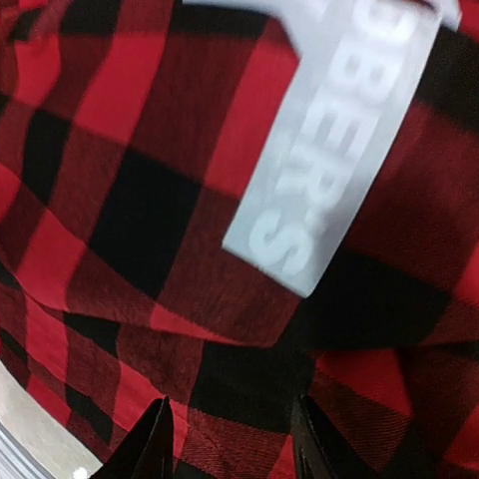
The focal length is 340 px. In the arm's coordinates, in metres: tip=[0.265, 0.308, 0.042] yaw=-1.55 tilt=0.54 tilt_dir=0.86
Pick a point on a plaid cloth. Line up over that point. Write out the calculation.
Plaid cloth: pixel (74, 210)
Spot straight below the gripper: (253, 387)
Error right in the image ≈ -0.068 m
Error up in the image ≈ 0.062 m
Image right, in the arm's axes = (cos(yaw), sin(yaw)) = (cos(-1.55), sin(-1.55)) = (0.021, -1.000)
Image up, in the arm's axes = (-sin(yaw), cos(yaw)) = (1.000, 0.021)
Move = error right × image right + error up × image up = -0.068 × (0.021, -1.000) + 0.062 × (1.000, 0.021) = (0.061, 0.069) m
Target = tip + move = (0.265, 0.308) + (0.061, 0.069) = (0.326, 0.377) m
Length of the move = √(0.061² + 0.069²) = 0.092 m
Already lined up (within 0.02 m)? 0.092 ≥ 0.02, so no
